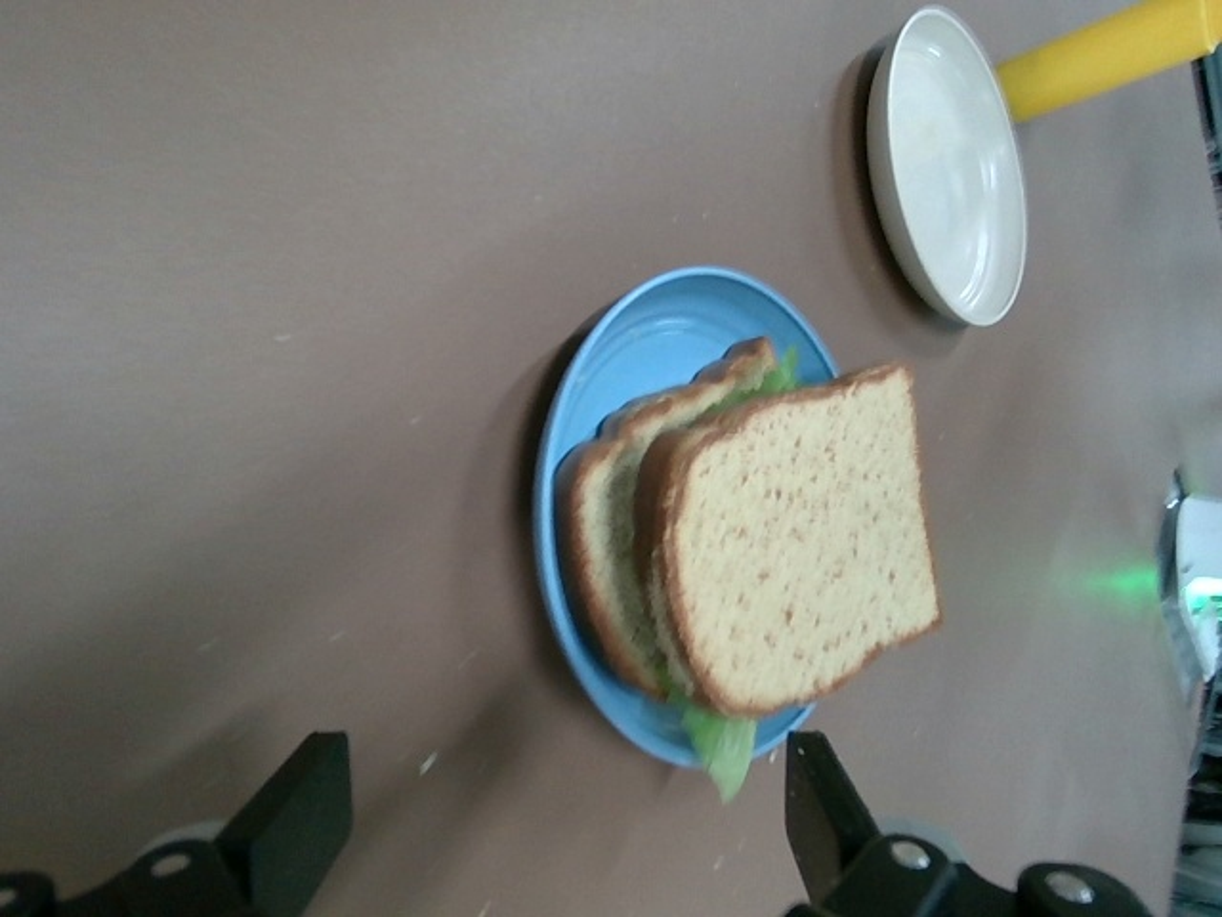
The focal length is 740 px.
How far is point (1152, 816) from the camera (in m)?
0.775
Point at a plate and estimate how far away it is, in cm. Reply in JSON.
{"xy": [680, 319], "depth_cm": 31.1}
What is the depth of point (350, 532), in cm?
22.2
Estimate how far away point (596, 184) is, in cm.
29.8
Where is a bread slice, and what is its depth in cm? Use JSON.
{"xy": [787, 564], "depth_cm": 26.7}
